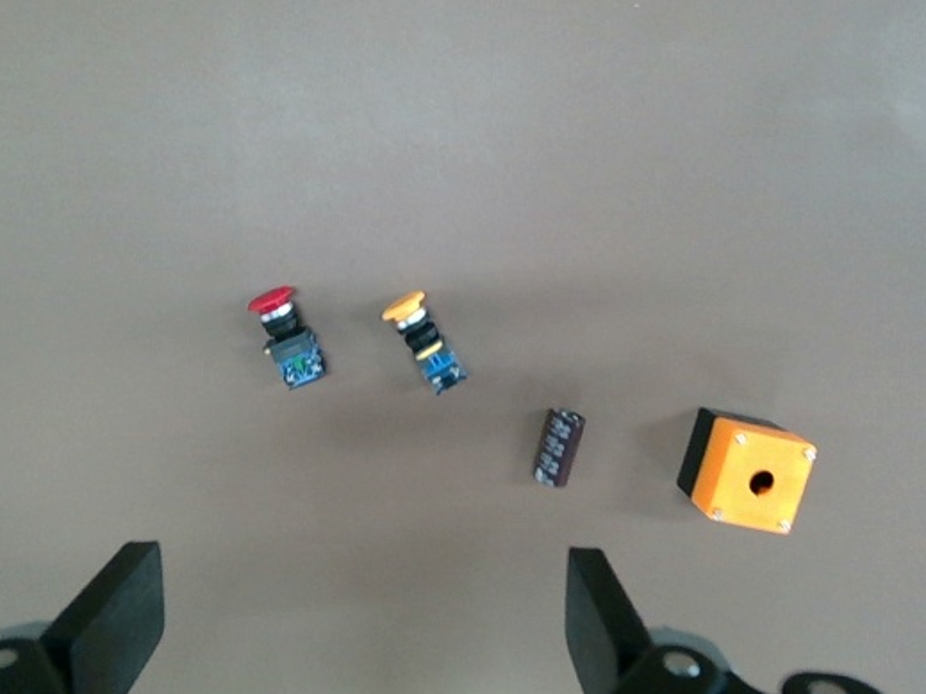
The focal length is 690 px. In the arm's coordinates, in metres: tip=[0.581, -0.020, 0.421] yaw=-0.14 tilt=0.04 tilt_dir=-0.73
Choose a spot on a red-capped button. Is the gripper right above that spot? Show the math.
Red-capped button: at (266, 302)
Going straight down, the gripper lands at: (382, 320)
Error right in the picture ≈ -0.091 m
Error up in the picture ≈ 0.016 m
Picture right, in the arm's axes = (cos(yaw), sin(yaw)) = (cos(-0.14), sin(-0.14)) = (0.990, -0.140)
Picture up, in the arm's axes = (-sin(yaw), cos(yaw)) = (0.140, 0.990)
Move = error right × picture right + error up × picture up = -0.091 × (0.990, -0.140) + 0.016 × (0.140, 0.990) = (-0.088, 0.029) m
New position = tip + move = (0.581, -0.020) + (-0.088, 0.029) = (0.493, 0.009) m
Distance to move = √((-0.088)² + 0.029²) = 0.093 m
Lined up (within 0.02 m)? 0.093 ≥ 0.02, so no
